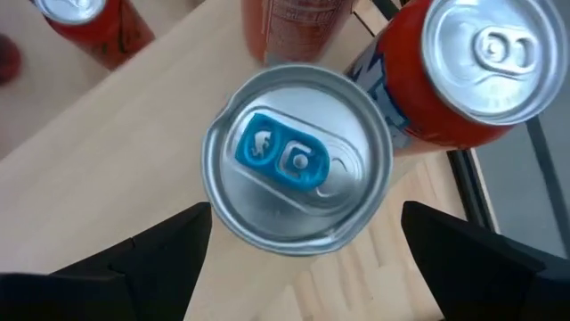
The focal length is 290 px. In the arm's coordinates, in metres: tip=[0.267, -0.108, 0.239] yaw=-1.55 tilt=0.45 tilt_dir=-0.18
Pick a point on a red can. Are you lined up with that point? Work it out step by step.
Red can: pixel (103, 26)
Going straight down, the gripper lands at: (310, 211)
Error right in the image ≈ -0.145 m
Error up in the image ≈ 0.138 m
Image right, in the arm's axes = (cos(yaw), sin(yaw)) = (cos(-1.55), sin(-1.55)) = (0.021, -1.000)
Image up, in the arm's axes = (-sin(yaw), cos(yaw)) = (1.000, 0.021)
Move = error right × image right + error up × image up = -0.145 × (0.021, -1.000) + 0.138 × (1.000, 0.021) = (0.135, 0.148) m
New position = tip + move = (0.267, -0.108) + (0.135, 0.148) = (0.402, 0.040) m
Distance to move = √(0.135² + 0.148²) = 0.200 m
Lined up (within 0.02 m)? 0.200 ≥ 0.02, so no
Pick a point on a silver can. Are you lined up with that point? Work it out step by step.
Silver can: pixel (297, 146)
Going straight down, the gripper lands at: (310, 211)
Error right in the image ≈ -0.007 m
Error up in the image ≈ 0.023 m
Image right, in the arm's axes = (cos(yaw), sin(yaw)) = (cos(-1.55), sin(-1.55)) = (0.021, -1.000)
Image up, in the arm's axes = (-sin(yaw), cos(yaw)) = (1.000, 0.021)
Move = error right × image right + error up × image up = -0.007 × (0.021, -1.000) + 0.023 × (1.000, 0.021) = (0.023, 0.007) m
New position = tip + move = (0.267, -0.108) + (0.023, 0.007) = (0.290, -0.101) m
Distance to move = √(0.023² + 0.007²) = 0.024 m
Lined up (within 0.02 m)? 0.024 ≥ 0.02, so no
